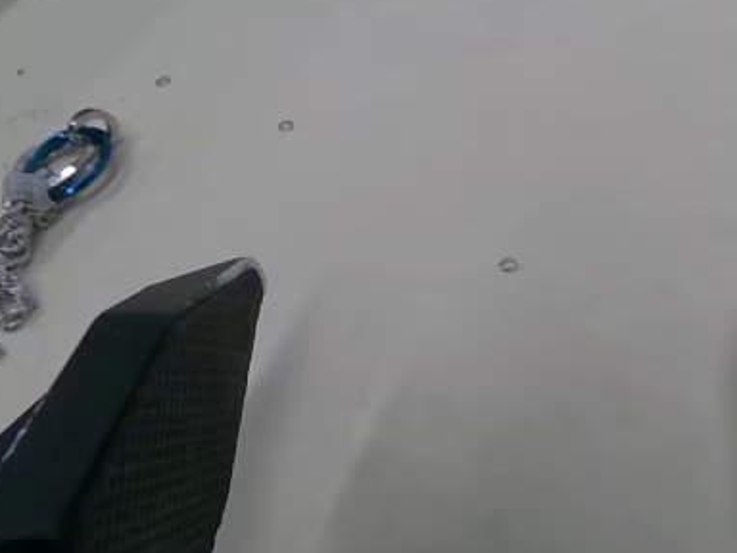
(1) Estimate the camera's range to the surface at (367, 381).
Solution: 12.8 centimetres.
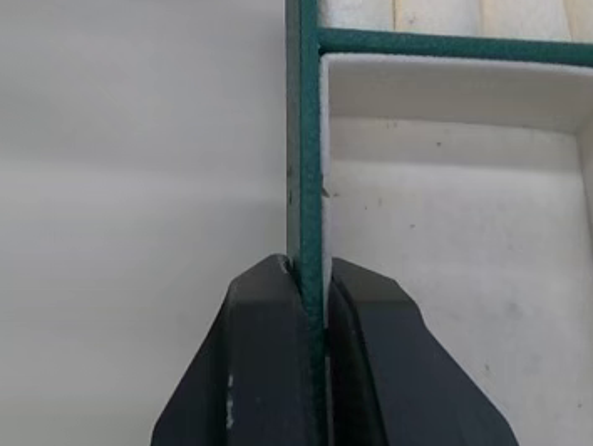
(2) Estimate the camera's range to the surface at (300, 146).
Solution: 10.1 centimetres.
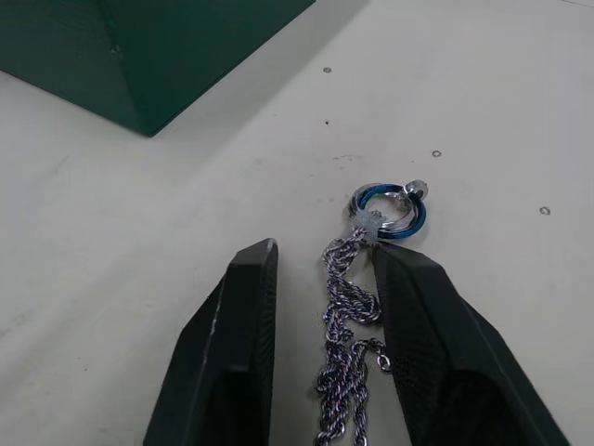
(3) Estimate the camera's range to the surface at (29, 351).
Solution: 9.0 centimetres.
